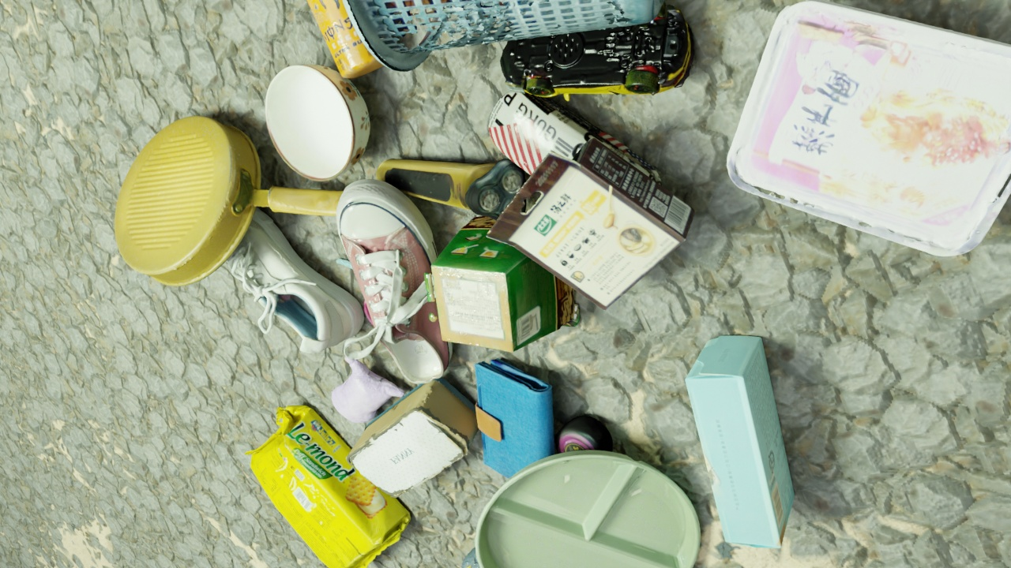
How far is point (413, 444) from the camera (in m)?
0.82
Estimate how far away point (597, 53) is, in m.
0.56
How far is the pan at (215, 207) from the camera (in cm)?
79.8
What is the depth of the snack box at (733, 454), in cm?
63.8
